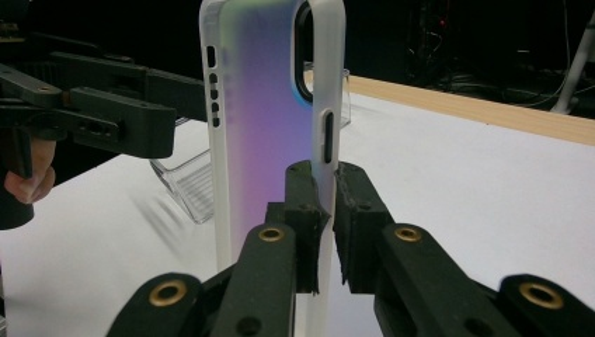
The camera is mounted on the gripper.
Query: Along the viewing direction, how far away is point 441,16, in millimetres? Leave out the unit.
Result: 1730
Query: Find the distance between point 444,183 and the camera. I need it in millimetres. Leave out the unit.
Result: 305
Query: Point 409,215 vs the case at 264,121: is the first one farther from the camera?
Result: yep
